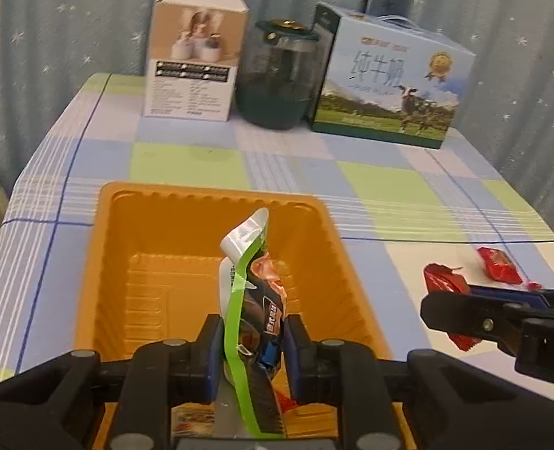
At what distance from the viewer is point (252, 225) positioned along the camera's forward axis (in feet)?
0.59

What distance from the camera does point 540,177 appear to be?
1203mm

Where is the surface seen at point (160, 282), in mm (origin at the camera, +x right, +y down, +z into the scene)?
(-106, 53, 373)

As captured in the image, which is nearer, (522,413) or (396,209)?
(522,413)

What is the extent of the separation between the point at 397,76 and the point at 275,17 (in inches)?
11.89

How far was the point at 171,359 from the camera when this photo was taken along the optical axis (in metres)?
0.10

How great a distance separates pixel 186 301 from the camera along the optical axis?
1.199ft

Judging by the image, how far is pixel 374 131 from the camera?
71.8 cm

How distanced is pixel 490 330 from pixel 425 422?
0.09 metres

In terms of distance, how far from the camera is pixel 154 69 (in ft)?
1.87

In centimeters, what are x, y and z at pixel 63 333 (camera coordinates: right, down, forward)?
(-17.3, 8.9, 30.5)

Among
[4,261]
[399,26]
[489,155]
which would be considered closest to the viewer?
[4,261]

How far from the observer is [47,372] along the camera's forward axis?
8.2 centimetres

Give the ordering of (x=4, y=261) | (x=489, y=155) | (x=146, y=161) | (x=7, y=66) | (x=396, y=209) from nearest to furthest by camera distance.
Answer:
(x=4, y=261)
(x=146, y=161)
(x=396, y=209)
(x=7, y=66)
(x=489, y=155)

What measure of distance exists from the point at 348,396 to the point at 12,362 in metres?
0.30

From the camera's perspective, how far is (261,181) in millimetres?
539

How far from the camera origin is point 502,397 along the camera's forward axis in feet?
0.24

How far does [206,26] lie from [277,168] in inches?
9.06

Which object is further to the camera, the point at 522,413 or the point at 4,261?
the point at 4,261

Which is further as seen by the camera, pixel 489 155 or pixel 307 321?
pixel 489 155

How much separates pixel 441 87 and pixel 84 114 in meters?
0.60

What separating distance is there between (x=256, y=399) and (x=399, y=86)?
656 millimetres

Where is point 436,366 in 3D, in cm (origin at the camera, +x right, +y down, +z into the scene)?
(3.7, 3.3, 8.9)
